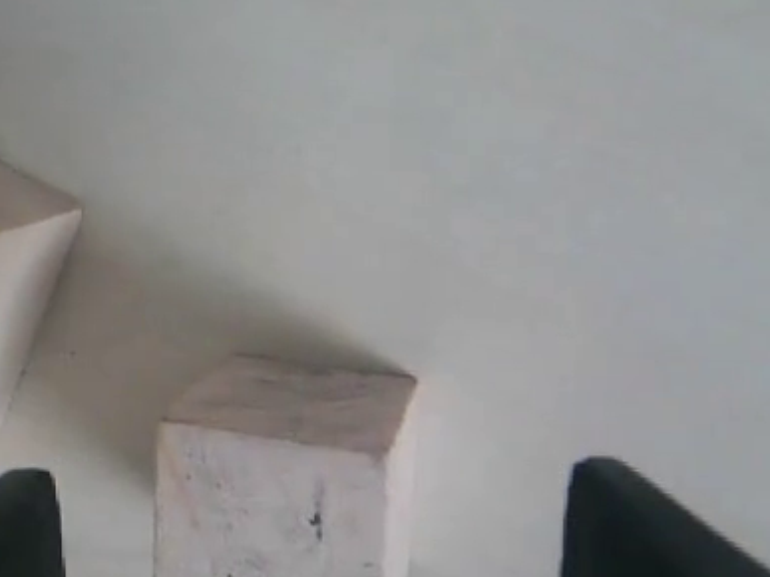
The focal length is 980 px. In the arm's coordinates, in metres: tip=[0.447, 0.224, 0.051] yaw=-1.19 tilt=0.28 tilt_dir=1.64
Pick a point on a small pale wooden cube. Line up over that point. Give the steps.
Small pale wooden cube: at (285, 460)
Going straight down, the gripper lands at: (371, 412)
Offset right in the image ≈ -0.011 m
Offset up in the image ≈ -0.006 m
Image right, in the arm's axes = (cos(yaw), sin(yaw)) = (cos(-1.19), sin(-1.19)) = (0.372, -0.928)
Image up, in the arm's axes = (-sin(yaw), cos(yaw)) = (0.928, 0.372)
Move = offset right × image right + offset up × image up = -0.011 × (0.372, -0.928) + (-0.006) × (0.928, 0.372) = (-0.010, 0.008) m
Target = tip + move = (0.447, 0.224) + (-0.010, 0.008) = (0.437, 0.232) m
Length of the move = √((-0.010)² + 0.008²) = 0.013 m
Lined up already (within 0.02 m)? 0.013 < 0.02, so yes
